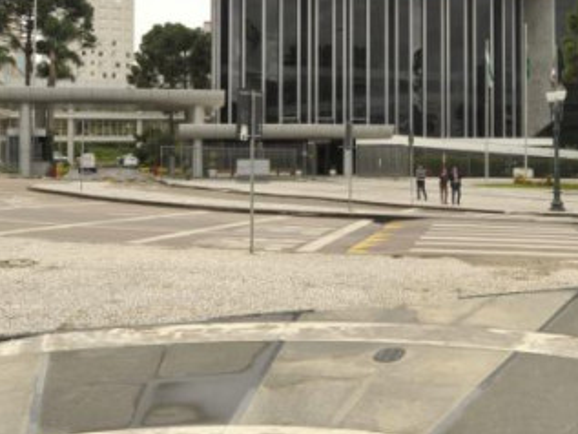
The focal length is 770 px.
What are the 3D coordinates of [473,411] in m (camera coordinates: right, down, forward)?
(1.31, 1.35, 5.44)

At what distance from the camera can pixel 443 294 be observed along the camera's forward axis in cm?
1028

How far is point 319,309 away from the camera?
919 cm

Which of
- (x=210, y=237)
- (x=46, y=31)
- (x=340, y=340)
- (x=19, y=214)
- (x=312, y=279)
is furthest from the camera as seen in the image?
(x=46, y=31)

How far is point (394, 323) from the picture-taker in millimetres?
7925

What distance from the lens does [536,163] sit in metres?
55.7

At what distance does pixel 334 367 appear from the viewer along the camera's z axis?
6.52 m

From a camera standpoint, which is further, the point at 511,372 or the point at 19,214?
the point at 19,214

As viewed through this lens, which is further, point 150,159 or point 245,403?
point 150,159

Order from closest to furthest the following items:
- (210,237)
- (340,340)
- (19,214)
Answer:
(340,340), (210,237), (19,214)

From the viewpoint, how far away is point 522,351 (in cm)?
662

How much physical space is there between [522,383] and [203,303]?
505 cm

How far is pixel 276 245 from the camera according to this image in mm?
17433

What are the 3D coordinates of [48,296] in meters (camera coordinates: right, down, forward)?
(-3.07, 0.98, 10.85)

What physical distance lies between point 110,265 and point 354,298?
5.34m

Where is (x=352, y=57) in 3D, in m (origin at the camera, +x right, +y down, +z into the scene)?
(6.19, -15.26, 71.82)

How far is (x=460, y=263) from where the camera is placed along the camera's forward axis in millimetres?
13709

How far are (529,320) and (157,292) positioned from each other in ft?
17.3

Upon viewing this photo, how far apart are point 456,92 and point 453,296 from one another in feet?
218

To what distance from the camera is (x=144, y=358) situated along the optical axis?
7102 mm

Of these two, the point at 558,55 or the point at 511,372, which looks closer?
the point at 511,372

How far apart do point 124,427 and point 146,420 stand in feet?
0.53

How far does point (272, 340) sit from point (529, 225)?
16.4m
